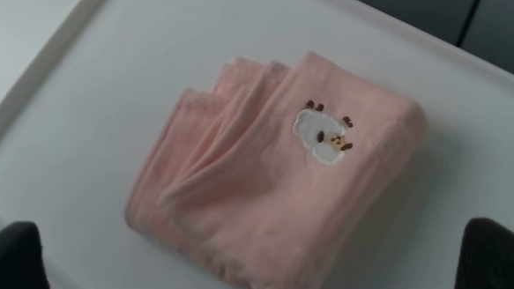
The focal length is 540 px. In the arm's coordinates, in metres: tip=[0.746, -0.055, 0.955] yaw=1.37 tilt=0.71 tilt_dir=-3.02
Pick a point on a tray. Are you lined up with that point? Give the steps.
Tray: at (109, 46)
Going straight down, the gripper lands at: (318, 243)
Gap right in the picture ≈ -0.163 m
Gap up in the picture ≈ 0.156 m
Picture right, in the arm's axes = (cos(yaw), sin(yaw)) = (cos(1.37), sin(1.37)) = (0.199, 0.980)
Picture up, in the arm's axes = (-sin(yaw), cos(yaw)) = (-0.980, 0.199)
Move = gap right × picture right + gap up × picture up = -0.163 × (0.199, 0.980) + 0.156 × (-0.980, 0.199) = (-0.185, -0.129) m
New position = tip + move = (0.746, -0.055) + (-0.185, -0.129) = (0.561, -0.184) m
Length of the move = √((-0.185)² + (-0.129)²) = 0.226 m
Lined up (within 0.02 m)? 0.226 ≥ 0.02, so no
